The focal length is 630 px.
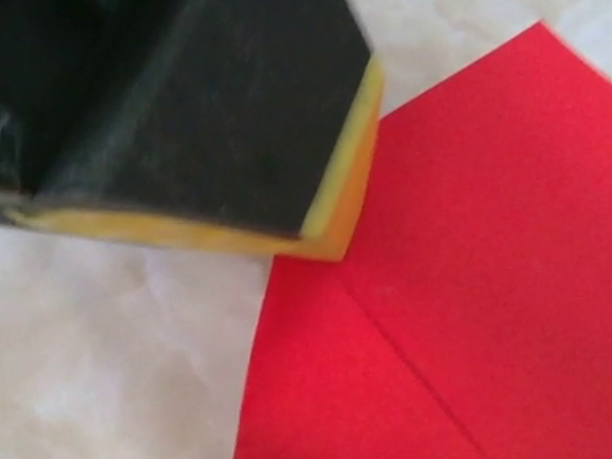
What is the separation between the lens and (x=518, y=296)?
15.6 cm

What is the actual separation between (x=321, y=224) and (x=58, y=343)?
102 millimetres

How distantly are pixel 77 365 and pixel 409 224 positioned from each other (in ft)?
0.310

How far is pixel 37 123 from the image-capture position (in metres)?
0.073

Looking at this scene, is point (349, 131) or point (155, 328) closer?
point (349, 131)

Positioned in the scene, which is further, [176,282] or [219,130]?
[176,282]

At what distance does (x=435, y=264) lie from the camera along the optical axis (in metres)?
0.163

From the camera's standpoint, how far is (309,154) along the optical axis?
0.298ft

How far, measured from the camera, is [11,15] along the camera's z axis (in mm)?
70

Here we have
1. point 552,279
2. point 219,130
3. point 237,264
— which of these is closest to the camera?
point 219,130

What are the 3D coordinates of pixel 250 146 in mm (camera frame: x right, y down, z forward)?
(-7, -11, 84)

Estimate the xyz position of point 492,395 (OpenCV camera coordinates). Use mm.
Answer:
(45, 40, 146)

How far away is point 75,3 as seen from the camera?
75 millimetres

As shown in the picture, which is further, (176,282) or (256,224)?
(176,282)

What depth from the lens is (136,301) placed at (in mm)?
172

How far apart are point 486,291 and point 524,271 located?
11mm

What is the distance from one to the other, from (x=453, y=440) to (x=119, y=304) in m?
0.094

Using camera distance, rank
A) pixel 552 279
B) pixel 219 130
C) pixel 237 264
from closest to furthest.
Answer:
pixel 219 130, pixel 552 279, pixel 237 264

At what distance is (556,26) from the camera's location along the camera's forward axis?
0.231 m

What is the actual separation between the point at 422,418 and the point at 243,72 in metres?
0.098

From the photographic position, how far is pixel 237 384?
0.520 ft

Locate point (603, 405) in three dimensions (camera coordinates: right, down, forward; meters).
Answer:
(0.070, 0.041, 0.141)

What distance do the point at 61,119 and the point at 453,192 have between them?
0.118 m
